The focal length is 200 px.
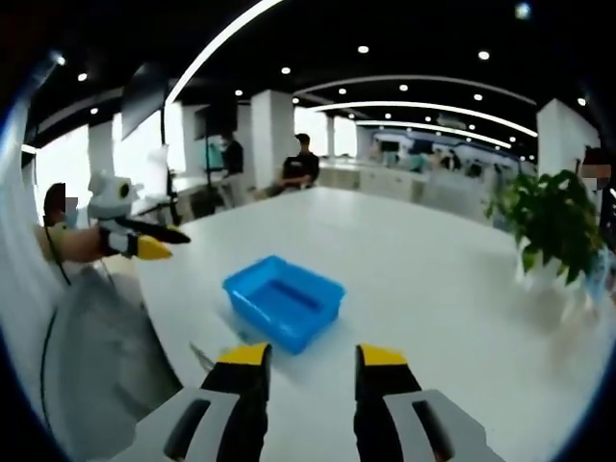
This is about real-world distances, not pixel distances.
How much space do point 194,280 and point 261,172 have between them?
3.891m

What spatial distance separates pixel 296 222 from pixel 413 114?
522.2cm

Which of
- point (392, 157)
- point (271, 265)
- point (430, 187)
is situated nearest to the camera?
point (271, 265)

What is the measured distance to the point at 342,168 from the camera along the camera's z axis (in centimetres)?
310.3

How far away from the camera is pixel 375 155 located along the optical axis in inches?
192.28

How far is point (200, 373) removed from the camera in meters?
0.205

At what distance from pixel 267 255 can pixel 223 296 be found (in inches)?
6.82

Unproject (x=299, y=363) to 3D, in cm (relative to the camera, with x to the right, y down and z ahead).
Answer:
(-1.4, 15.5, 23.8)

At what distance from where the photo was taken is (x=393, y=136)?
4.504 metres

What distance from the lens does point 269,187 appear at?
7.839ft

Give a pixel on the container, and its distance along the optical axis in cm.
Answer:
(284,298), 35.2 cm

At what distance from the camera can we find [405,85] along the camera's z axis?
8.648ft

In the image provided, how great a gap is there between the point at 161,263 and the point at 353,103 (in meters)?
5.140

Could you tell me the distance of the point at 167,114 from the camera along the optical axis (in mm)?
2617

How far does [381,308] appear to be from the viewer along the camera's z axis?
1.078 feet

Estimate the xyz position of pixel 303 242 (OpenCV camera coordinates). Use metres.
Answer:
(-0.020, -0.009, 0.569)

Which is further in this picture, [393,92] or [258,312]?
[393,92]

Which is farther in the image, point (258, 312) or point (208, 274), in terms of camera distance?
point (208, 274)
